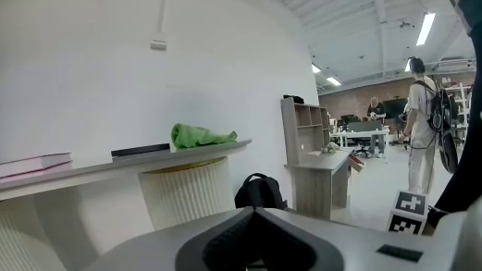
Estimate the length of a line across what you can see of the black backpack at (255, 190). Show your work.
Physical span ≈ 23.1 cm
Opposite edges: (239, 190), (280, 191)
Span in pixels = sqrt((280 - 239)^2 + (191 - 190)^2) = 41 px
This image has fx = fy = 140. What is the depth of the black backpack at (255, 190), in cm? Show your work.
Depth = focal length * physical span / span in pixels = 140 * 23.1 / 41 = 78.9 cm
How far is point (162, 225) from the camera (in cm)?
28.4
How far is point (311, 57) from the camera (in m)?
3.101
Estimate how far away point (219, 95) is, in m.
0.811
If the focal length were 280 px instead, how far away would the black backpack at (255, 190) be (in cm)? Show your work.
Depth = focal length * physical span / span in pixels = 280 * 23.1 / 41 = 157.8 cm
